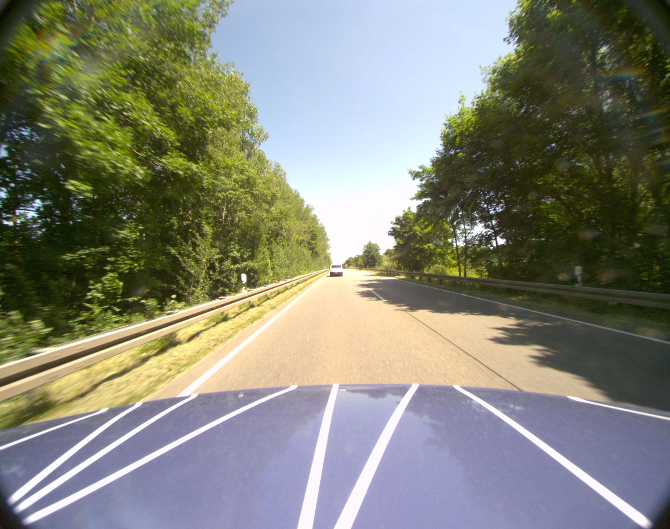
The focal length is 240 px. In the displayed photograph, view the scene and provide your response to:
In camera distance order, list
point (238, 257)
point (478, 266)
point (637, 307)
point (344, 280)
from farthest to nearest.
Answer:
point (344, 280) → point (478, 266) → point (238, 257) → point (637, 307)

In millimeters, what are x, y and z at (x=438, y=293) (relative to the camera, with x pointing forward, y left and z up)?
(12527, -5424, -1397)

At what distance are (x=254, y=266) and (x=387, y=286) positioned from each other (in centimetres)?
955

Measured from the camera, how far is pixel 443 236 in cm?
2206

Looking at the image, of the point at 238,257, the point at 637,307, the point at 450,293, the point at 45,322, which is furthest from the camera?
the point at 238,257

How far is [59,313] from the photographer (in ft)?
19.0

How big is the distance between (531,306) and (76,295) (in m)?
13.3

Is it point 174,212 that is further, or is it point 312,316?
point 174,212

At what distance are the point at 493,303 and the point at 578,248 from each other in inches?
228

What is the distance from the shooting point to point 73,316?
6.07 meters

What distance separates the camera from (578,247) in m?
9.17

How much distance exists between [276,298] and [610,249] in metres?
13.0

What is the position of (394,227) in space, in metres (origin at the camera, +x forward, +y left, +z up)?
(32.27, -7.95, 5.47)

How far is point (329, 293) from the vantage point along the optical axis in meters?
13.9

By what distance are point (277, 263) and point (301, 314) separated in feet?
46.8

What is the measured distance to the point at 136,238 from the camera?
6945 mm

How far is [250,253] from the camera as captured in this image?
60.0 ft

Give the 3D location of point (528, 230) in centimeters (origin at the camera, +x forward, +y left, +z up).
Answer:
(1127, -922, 176)

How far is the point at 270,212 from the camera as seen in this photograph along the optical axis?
16.3 meters

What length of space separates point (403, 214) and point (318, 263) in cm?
2738

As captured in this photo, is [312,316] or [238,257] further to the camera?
[238,257]

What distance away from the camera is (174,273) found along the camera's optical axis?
1241 cm

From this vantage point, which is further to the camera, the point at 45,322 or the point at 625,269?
the point at 625,269
